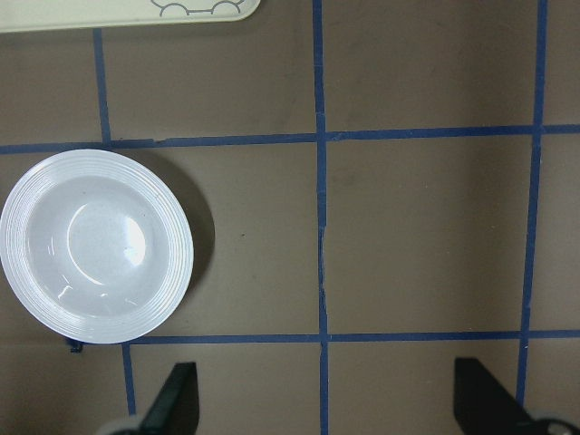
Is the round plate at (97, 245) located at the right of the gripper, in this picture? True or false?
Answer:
false
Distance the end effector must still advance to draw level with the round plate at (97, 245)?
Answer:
33.5 centimetres
